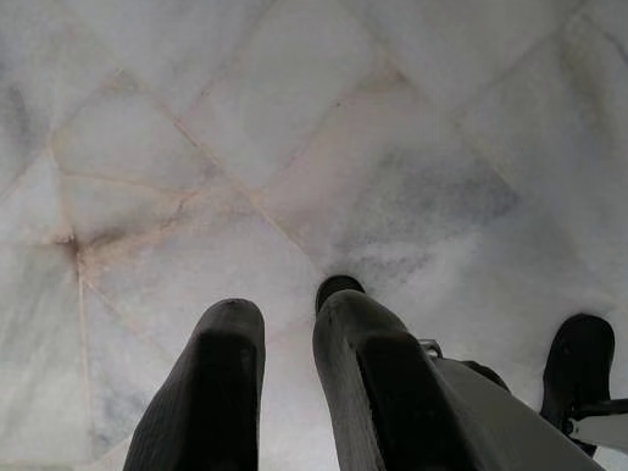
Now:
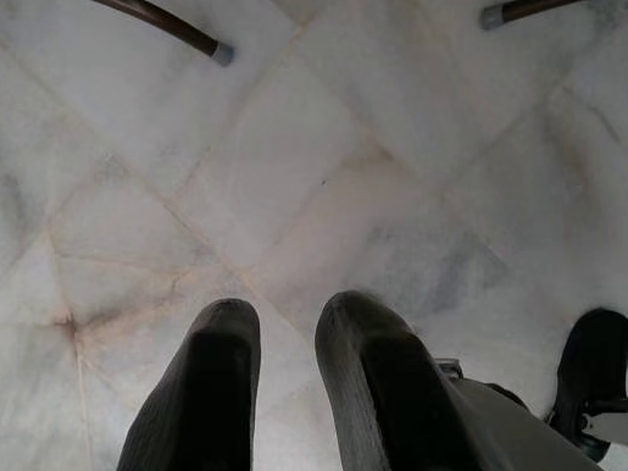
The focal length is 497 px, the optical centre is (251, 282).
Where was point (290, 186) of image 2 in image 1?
[304, 106]
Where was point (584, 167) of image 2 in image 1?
[599, 97]
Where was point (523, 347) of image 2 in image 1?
[531, 276]
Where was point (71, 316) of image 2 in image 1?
[73, 235]
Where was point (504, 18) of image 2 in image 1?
out of view
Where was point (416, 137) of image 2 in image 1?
[433, 61]
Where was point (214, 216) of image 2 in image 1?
[225, 136]
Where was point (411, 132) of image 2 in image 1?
[428, 56]
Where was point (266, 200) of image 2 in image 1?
[279, 121]
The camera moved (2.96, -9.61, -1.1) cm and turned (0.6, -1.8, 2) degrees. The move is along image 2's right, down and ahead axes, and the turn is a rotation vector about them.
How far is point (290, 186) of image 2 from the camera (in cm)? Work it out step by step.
In image 1: (304, 106)
Lens distortion: small
With the camera's turn undone = (304, 106) rotated by (-0.6, 1.8, -2) degrees = (314, 109)
Parallax in y = 109 - 186 = -77 px
Pixels from centre = 109 - 282 = -173 px
Depth = (focal length * move down - pixels from centre * move ahead) / parallax = (497 * (-9.61) - (-173) * (-1.1)) / (-77) = (-4776.17 - 190.3) / (-77) = -4966.47 / (-77) = 64.5 cm
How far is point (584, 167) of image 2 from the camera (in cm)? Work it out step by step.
In image 1: (599, 97)
Lens distortion: small
With the camera's turn undone = (599, 97) rotated by (-0.6, 1.8, -2) degrees = (615, 86)
Parallax in y = 86 - 167 = -81 px
Pixels from centre = 86 - 282 = -196 px
Depth = (focal length * move down - pixels from centre * move ahead) / parallax = (497 * (-9.61) - (-196) * (-1.1)) / (-81) = (-4776.17 - 215.6) / (-81) = -4991.77 / (-81) = 61.6 cm
